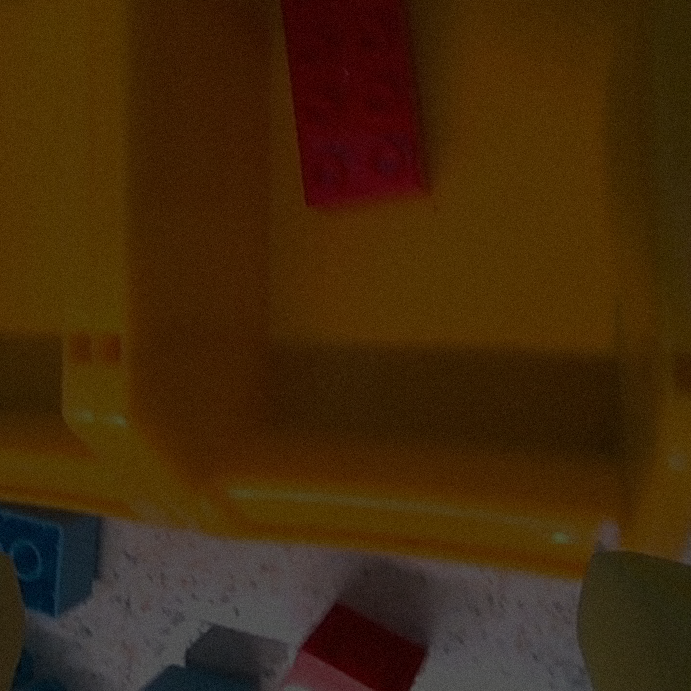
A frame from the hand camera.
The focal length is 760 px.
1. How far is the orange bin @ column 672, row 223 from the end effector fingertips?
approx. 3.4 in
